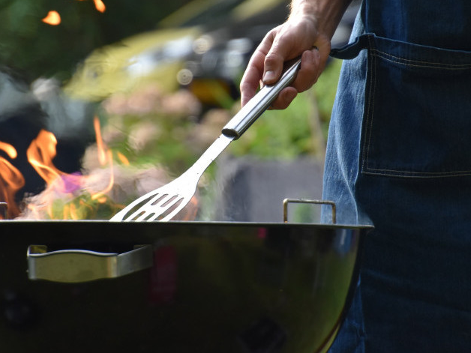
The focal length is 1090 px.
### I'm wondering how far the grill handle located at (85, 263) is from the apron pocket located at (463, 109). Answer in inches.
22.9 inches

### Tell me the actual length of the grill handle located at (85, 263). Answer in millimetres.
128 millimetres

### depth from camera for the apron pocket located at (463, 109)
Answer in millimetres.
1441 millimetres

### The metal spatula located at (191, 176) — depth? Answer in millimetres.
1327 millimetres

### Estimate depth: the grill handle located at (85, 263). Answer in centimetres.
113.0 centimetres

